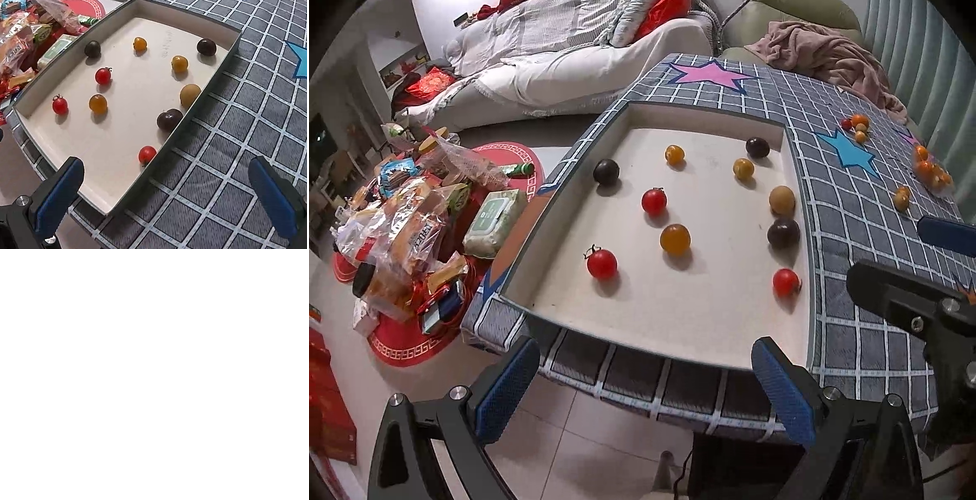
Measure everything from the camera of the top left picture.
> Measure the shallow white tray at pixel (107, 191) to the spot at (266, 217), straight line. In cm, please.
17.2 centimeters
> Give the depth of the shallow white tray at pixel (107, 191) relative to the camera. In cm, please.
20.0 centimeters
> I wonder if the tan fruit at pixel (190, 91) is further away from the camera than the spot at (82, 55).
no
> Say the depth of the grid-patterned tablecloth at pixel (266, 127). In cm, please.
20.7 centimeters
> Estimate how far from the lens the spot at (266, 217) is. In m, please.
0.165 meters
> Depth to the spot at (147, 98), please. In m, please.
0.241 meters
